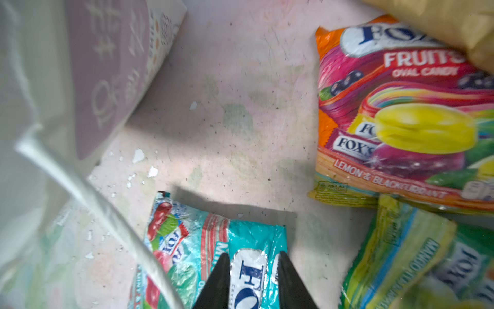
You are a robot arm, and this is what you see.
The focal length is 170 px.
Which side of the orange-pink pouch at pixel (400, 107) is its far side from the gripper, left or right, as the camera sees it?
Answer:
Right
Scanning upward from the bottom edge of the image, which of the green-yellow pouch at pixel (400, 254) or the orange-pink pouch at pixel (400, 107) do you hit last?
Answer:
The orange-pink pouch
If the arm was aimed at the orange-pink pouch at pixel (400, 107) but stopped at the teal pouch at pixel (200, 254), on which side of its target did it miss, right or left?
Answer:
Left
If you cropped rows off the top of the photo one at a time, which of the orange-pink pouch at pixel (400, 107) or the teal pouch at pixel (200, 254) would disappear first?
Answer:
The orange-pink pouch
Does moving the green-yellow pouch at pixel (400, 254) to the image centre require increasing its x-coordinate?
Answer:
No
Is pulling the green-yellow pouch at pixel (400, 254) to the right in the photo a way to move it away from the teal pouch at pixel (200, 254)?
Answer:
Yes
